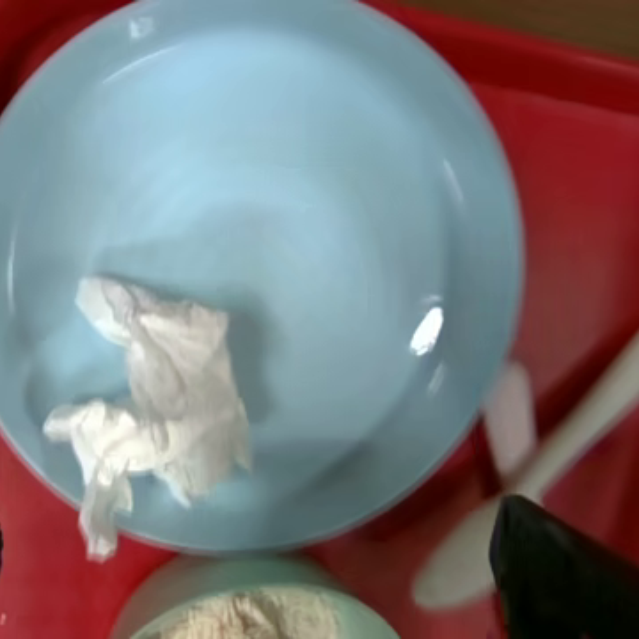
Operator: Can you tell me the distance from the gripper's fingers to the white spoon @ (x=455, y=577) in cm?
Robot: 15.7 cm
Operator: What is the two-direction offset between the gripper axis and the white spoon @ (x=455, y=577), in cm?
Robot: 7.9 cm to the right, 10.9 cm down
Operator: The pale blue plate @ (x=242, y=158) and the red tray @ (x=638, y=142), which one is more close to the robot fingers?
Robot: The pale blue plate
